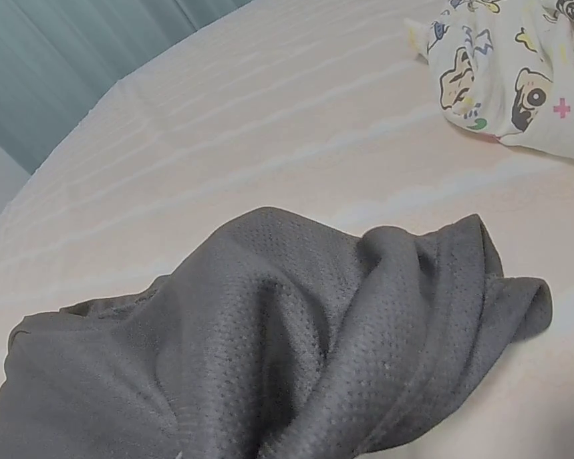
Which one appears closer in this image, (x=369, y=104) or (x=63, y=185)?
(x=369, y=104)

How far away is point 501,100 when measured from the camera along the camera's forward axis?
0.165 m

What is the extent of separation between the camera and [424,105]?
0.734ft

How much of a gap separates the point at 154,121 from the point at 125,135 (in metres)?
0.075

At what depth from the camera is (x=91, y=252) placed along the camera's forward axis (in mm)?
296

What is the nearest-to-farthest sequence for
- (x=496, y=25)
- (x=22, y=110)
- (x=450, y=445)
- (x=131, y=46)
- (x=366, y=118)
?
(x=450, y=445) → (x=496, y=25) → (x=366, y=118) → (x=131, y=46) → (x=22, y=110)

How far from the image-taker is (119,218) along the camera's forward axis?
31.5 cm

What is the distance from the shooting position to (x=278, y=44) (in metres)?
0.475

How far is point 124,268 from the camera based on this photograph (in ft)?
0.820

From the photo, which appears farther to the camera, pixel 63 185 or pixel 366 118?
pixel 63 185

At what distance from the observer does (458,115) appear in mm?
182

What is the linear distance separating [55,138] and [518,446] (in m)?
2.370

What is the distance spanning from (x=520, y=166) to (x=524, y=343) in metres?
0.093

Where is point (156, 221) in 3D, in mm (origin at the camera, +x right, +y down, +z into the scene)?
(-108, -8, 275)

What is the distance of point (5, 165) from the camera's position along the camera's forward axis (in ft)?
6.095

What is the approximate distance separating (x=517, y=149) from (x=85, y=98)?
6.578ft

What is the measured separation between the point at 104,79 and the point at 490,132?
1862 mm

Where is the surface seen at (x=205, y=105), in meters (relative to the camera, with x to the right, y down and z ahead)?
(-0.100, -0.158, 0.423)

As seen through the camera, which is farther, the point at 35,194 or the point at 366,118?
the point at 35,194

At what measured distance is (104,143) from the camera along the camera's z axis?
56.0 cm

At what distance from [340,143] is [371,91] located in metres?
0.066

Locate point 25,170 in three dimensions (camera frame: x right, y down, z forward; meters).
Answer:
(-1.801, -0.454, 1.999)

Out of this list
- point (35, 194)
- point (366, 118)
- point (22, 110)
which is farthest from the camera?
point (22, 110)
